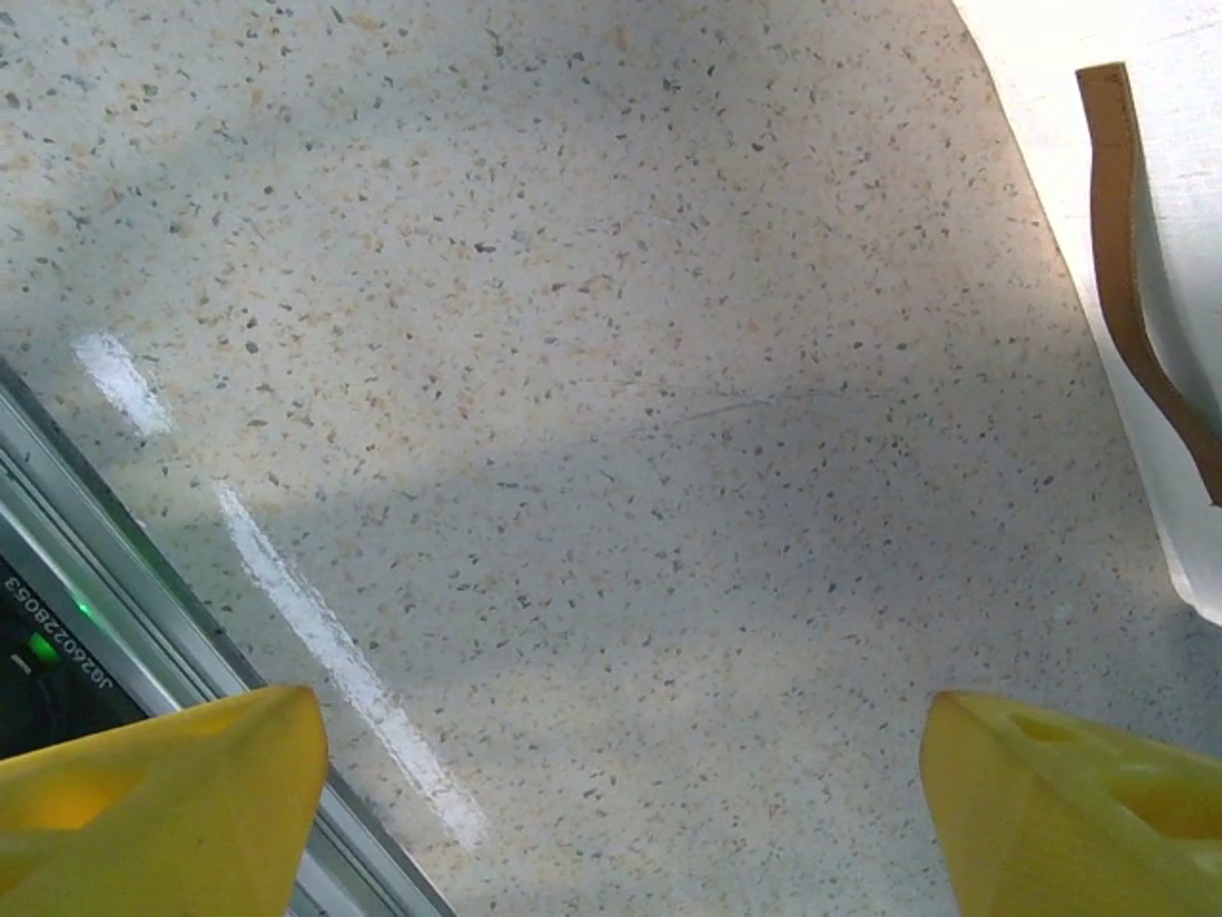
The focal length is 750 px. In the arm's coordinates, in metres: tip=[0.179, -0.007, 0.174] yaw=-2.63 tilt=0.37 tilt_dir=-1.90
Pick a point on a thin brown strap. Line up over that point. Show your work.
Thin brown strap: pixel (1104, 85)
Going straight down, the gripper lands at: (484, 452)
Gap right in the picture ≈ 0.180 m
Gap up in the picture ≈ 0.112 m
Picture right, in the arm's axes = (cos(yaw), sin(yaw)) = (cos(-2.63), sin(-2.63)) = (-0.872, -0.490)
Picture up, in the arm's axes = (-sin(yaw), cos(yaw)) = (0.490, -0.872)
Move = gap right · picture right + gap up · picture up = 0.180 · (-0.872, -0.490) + 0.112 · (0.490, -0.872) = (-0.102, -0.186) m
New position = tip + move = (0.179, -0.007) + (-0.102, -0.186) = (0.077, -0.193) m
Length of the move = √((-0.102)² + (-0.186)²) = 0.212 m
Lined up before moving (within 0.02 m)? 0.212 ≥ 0.02, so no
